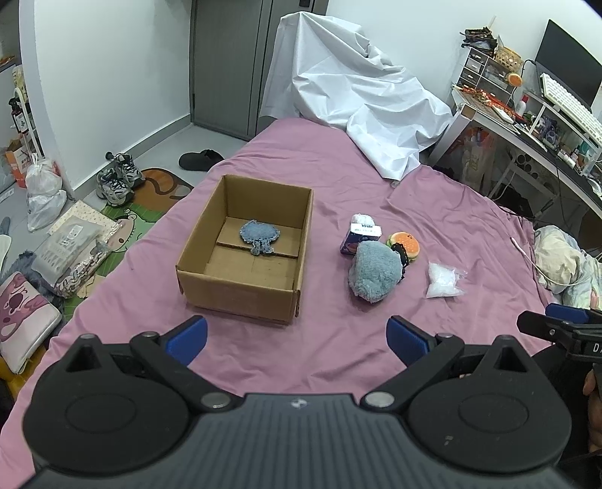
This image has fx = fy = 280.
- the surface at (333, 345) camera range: 36.9 cm
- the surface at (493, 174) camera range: 91.7 cm
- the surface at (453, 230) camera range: 55.6 cm
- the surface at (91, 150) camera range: 100.2 cm
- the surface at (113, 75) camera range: 88.9 cm
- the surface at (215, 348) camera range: 34.7 cm
